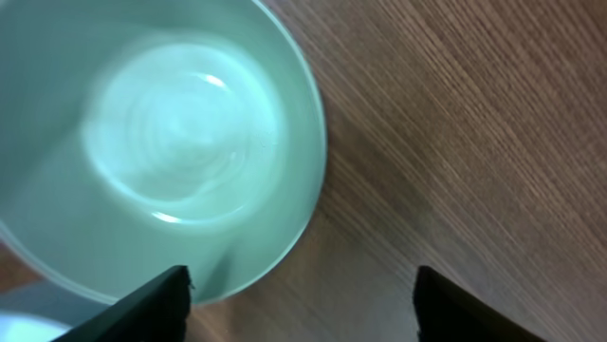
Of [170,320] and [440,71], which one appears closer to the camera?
[170,320]

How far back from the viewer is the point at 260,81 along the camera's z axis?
5.73 inches

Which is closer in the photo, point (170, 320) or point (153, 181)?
point (170, 320)

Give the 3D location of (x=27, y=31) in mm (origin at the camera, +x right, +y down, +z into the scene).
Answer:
(-105, -53, 116)

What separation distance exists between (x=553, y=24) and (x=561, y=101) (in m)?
0.038

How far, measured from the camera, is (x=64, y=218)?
0.419ft

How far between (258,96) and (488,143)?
0.392ft

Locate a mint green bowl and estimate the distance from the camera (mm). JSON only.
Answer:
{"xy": [162, 142], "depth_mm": 150}

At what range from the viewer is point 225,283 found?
0.401 feet

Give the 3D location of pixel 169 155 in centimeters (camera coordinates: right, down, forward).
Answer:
(-6.6, -0.8, 15.1)

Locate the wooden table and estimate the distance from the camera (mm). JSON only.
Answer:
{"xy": [474, 142], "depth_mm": 157}

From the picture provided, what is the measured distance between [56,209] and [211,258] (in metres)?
0.067

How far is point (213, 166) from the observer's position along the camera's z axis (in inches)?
6.03

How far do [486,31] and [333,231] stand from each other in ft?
0.404

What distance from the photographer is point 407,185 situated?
160 mm

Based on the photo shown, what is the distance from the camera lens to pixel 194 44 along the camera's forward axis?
0.466 ft

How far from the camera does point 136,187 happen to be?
0.154 metres

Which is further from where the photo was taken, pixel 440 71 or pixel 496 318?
pixel 440 71

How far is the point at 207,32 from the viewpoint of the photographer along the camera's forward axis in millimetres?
141
